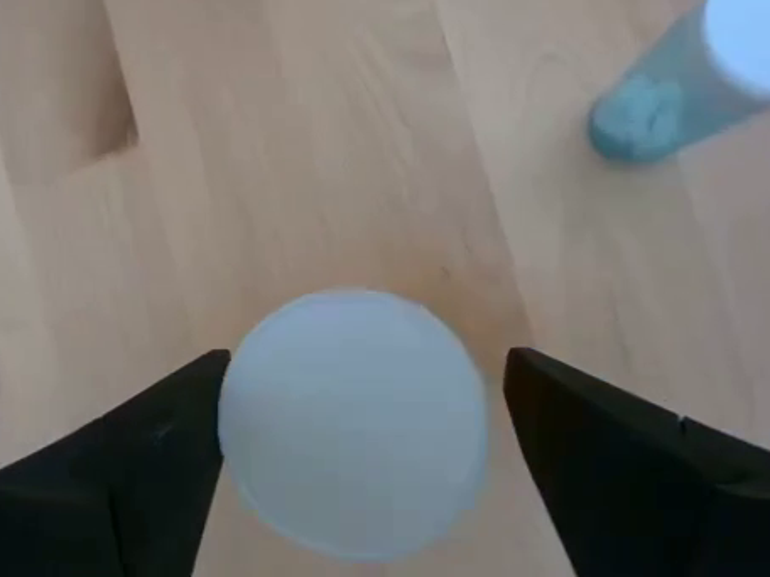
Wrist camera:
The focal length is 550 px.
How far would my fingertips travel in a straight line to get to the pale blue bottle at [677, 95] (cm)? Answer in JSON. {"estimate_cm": 8.0}
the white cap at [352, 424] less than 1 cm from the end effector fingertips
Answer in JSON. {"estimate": false}
